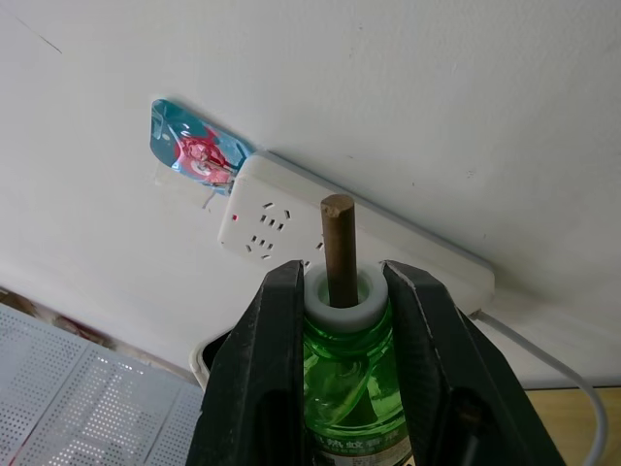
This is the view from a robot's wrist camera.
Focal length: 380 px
1. Guess how far the bare brown wick seen at (336, 249) is from the lens. In centimeters, please.
8.1 centimetres
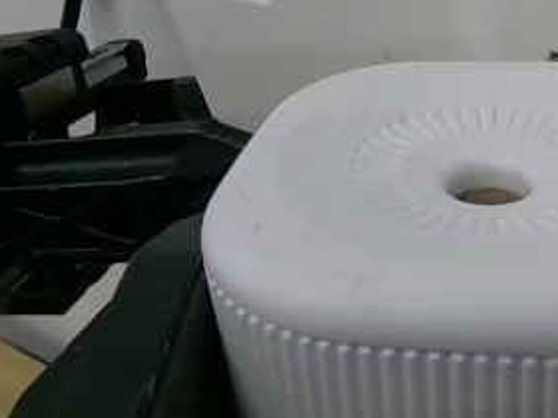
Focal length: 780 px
2. Guess how far point (196, 311) is from the lens. In centimeters, please.
7.5 centimetres
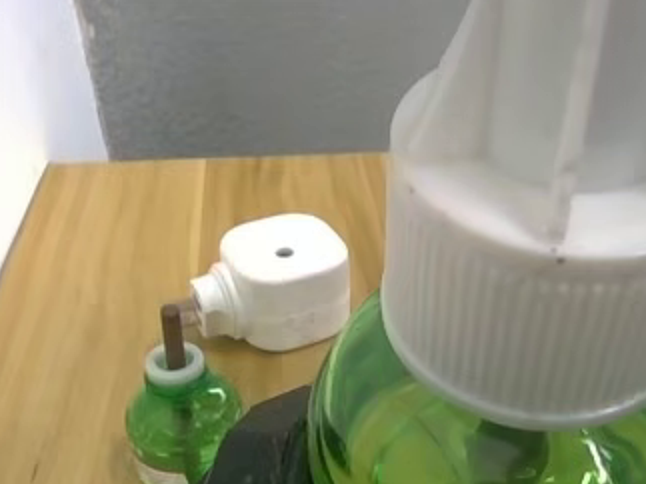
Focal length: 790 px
3. Guess how far point (33, 97) is from the lens. In centimeters, please.
51.5 centimetres
